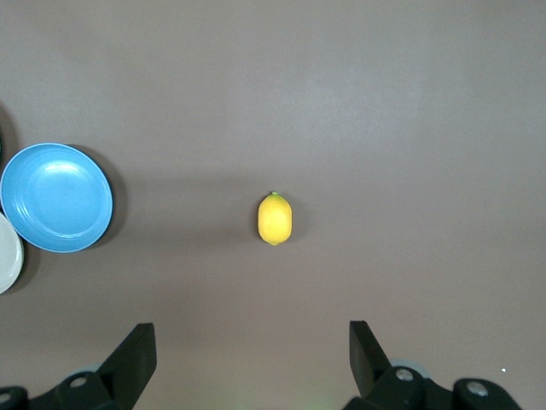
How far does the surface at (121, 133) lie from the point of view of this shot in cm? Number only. 59.2
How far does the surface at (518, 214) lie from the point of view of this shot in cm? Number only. 61.3
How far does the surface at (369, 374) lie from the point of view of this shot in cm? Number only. 11.7
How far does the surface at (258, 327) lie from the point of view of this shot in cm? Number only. 66.2
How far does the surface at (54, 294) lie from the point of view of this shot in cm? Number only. 65.2
